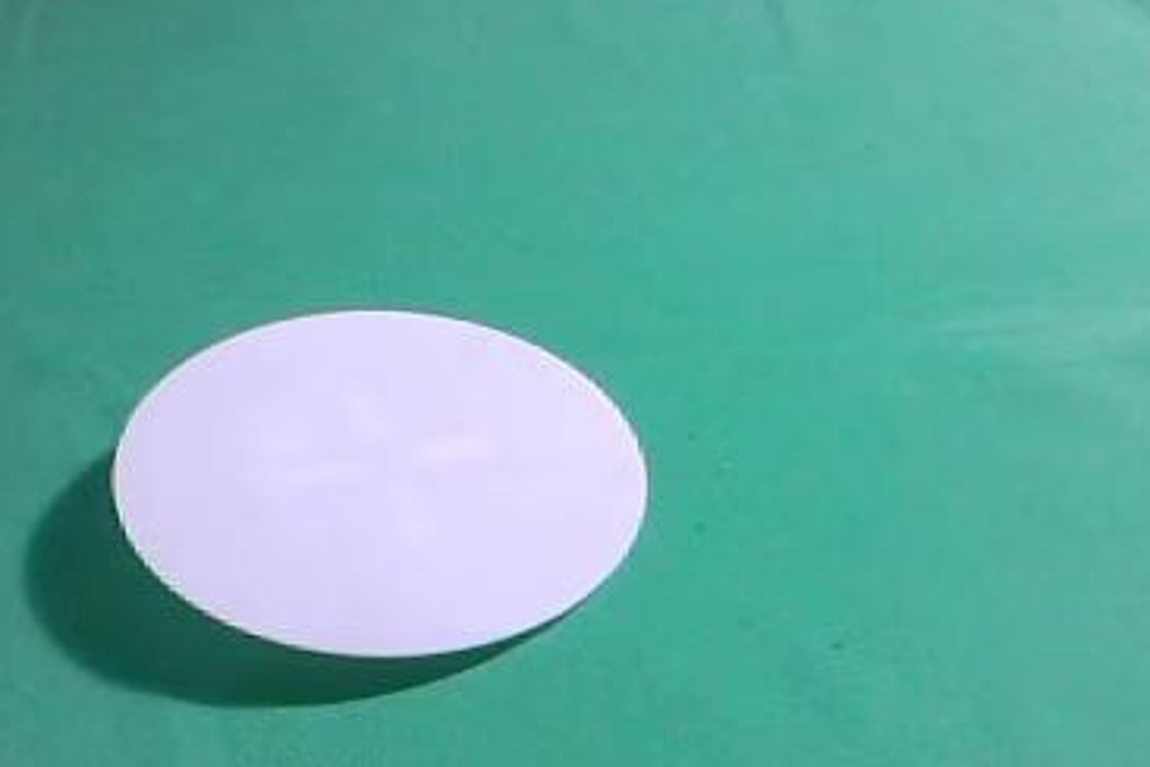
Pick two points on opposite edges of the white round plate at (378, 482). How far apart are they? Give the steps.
Real size ~ 11.6 cm
Edges: (111, 484), (645, 484)
Size in pixels = 645 - 111 = 534 px
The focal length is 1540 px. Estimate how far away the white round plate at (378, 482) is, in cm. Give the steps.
Depth = focal length * real size / size in pixels = 1540 * 11.6 / 534 = 33.5 cm
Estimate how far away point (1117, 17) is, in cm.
53.8
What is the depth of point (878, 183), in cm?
45.4
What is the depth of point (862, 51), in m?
0.53
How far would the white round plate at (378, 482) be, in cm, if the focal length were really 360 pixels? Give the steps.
Depth = focal length * real size / size in pixels = 360 * 11.6 / 534 = 7.8 cm
